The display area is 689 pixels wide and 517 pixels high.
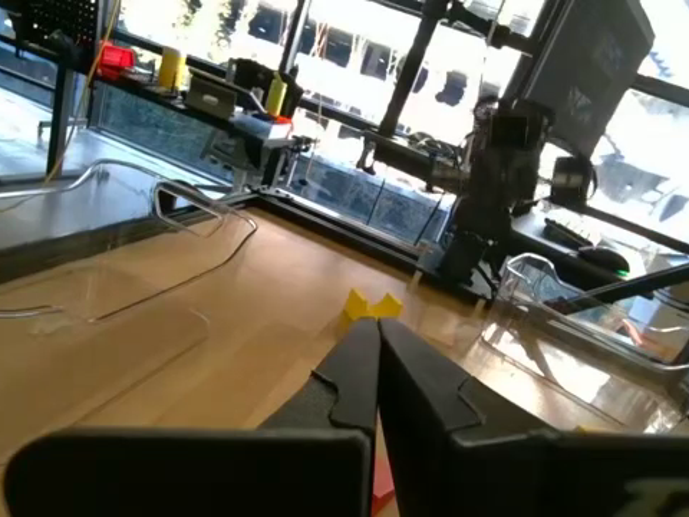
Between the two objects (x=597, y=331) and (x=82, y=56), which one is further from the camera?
(x=82, y=56)

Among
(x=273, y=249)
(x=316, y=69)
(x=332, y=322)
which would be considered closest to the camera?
(x=332, y=322)

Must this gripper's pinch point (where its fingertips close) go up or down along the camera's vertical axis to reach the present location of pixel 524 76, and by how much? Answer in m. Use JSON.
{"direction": "up", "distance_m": 0.383}

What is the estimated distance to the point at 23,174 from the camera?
2624 millimetres

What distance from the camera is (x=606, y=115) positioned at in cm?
128.6

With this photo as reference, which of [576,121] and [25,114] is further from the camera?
[25,114]

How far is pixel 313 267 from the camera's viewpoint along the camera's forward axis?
2.122 ft

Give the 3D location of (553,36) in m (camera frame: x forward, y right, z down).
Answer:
(0.906, 0.402, -0.428)

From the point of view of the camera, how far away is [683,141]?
2.906 metres

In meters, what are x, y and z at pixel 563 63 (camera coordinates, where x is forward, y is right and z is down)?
(0.981, 0.456, -0.406)

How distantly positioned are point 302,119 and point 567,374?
314.1 cm

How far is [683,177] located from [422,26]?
2.633 m

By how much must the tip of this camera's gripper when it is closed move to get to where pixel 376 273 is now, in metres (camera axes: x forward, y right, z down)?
(0.601, 0.042, 0.003)

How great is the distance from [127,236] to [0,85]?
408.7 centimetres

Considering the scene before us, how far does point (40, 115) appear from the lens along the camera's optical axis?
3.493m

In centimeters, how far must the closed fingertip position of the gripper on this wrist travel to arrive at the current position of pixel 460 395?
4.2

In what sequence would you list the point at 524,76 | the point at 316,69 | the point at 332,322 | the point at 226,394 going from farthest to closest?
the point at 316,69 → the point at 524,76 → the point at 332,322 → the point at 226,394

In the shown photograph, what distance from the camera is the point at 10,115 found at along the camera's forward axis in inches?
135.52

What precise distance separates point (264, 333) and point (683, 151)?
3.373 meters

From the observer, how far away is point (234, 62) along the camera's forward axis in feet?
8.886

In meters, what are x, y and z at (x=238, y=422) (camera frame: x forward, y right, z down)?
(0.328, -0.076, 0.118)

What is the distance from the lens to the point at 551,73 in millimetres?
970

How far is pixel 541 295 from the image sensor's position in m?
0.763

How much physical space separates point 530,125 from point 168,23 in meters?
3.705

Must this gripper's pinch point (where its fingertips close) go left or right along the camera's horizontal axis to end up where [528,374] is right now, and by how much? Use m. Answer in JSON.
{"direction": "right", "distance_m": 0.220}

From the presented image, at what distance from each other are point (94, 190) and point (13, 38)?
2.955 feet

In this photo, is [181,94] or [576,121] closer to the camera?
[576,121]
